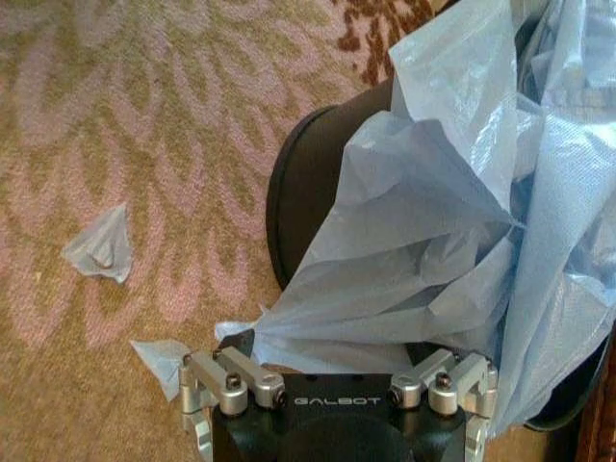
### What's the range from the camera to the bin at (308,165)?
Roughly 32.6 centimetres

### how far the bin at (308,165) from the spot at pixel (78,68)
Roughly 22.3 centimetres

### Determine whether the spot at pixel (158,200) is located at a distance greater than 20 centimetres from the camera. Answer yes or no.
Yes

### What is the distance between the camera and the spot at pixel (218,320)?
Roughly 35.0 centimetres

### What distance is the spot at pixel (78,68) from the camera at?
Roughly 28.4 centimetres

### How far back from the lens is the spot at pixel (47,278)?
Roughly 27.5 centimetres

